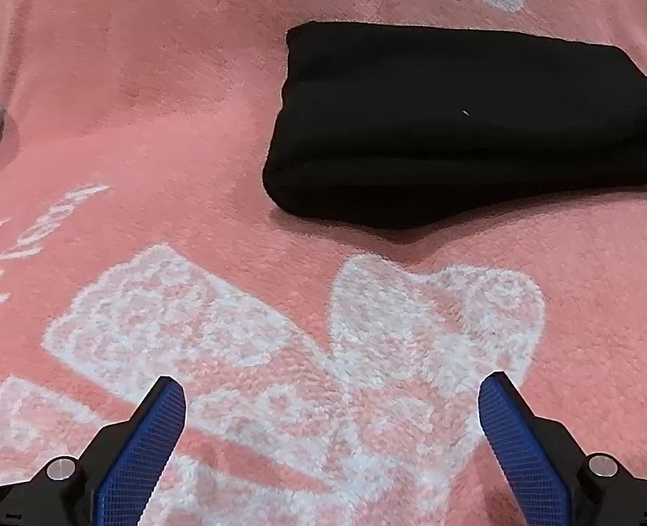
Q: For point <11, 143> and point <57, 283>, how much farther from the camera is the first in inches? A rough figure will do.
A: 7
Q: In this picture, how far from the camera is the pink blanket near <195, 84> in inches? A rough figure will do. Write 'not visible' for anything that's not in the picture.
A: 15
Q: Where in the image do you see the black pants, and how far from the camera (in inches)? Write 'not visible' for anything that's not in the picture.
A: <472, 125>, 8in
